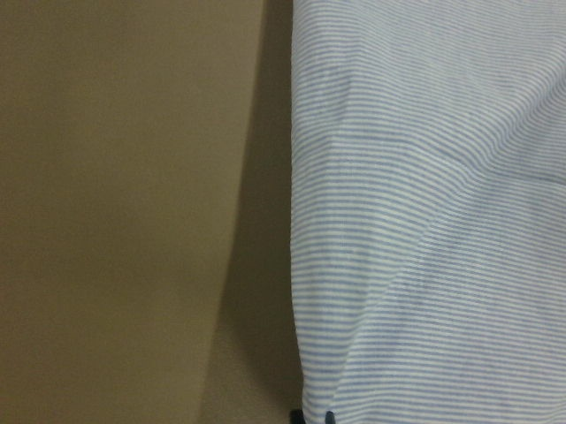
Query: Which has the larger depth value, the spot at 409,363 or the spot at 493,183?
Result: the spot at 493,183
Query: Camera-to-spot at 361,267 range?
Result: about 17.1 cm
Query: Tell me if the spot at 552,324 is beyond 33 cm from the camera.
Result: no
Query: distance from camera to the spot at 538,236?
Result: about 21.6 cm
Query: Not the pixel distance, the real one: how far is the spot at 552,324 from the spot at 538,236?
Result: about 4.5 cm
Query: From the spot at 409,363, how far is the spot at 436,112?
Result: about 11.9 cm
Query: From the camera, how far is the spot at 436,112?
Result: about 20.0 cm
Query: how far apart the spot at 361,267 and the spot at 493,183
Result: about 9.6 cm
